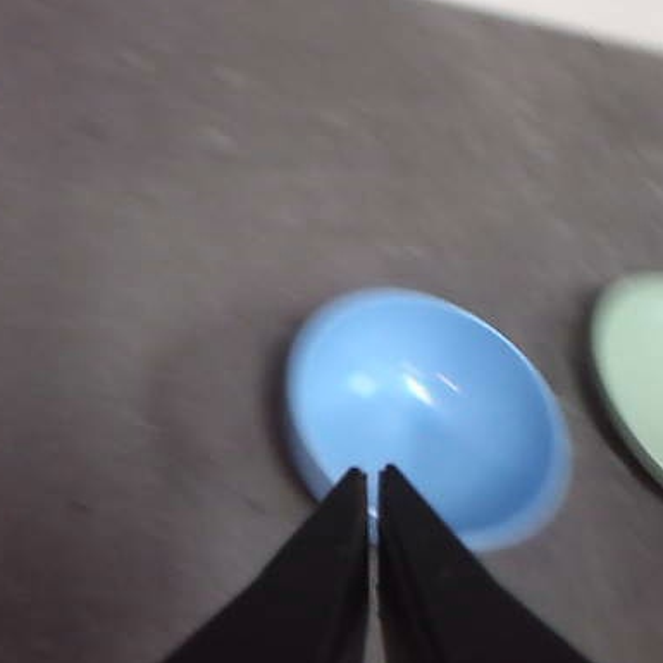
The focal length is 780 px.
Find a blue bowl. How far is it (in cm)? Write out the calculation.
Pixel: (402, 379)
Endpoints: (288, 373), (568, 457)
Size in pixels = √((568 − 288)² + (457 − 373)²) = 292 px
Real size ≈ 13.9 cm
Depth = focal length × real size / size in pixels = 780 × 13.9 / 292 = 37.1 cm
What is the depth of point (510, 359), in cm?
40.3
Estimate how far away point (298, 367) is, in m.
0.35
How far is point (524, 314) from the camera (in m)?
0.51
